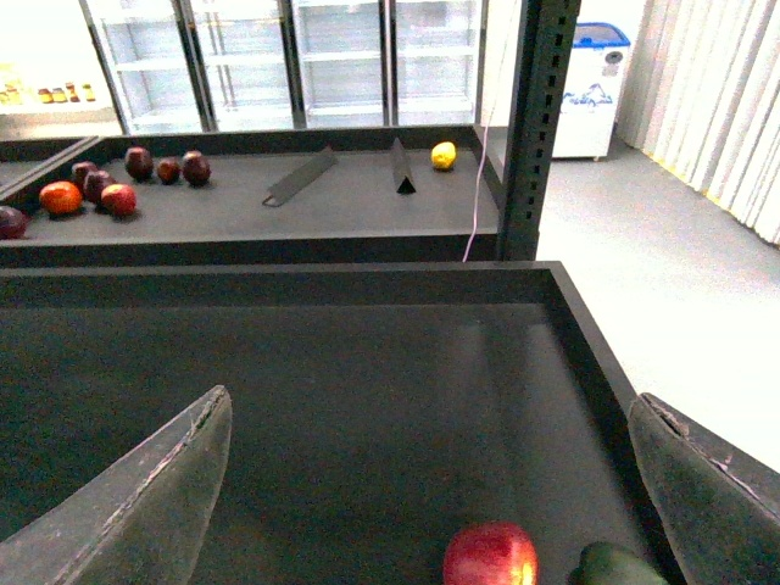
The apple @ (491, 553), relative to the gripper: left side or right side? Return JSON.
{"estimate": "right"}
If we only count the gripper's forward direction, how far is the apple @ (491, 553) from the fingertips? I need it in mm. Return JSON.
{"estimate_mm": 169}
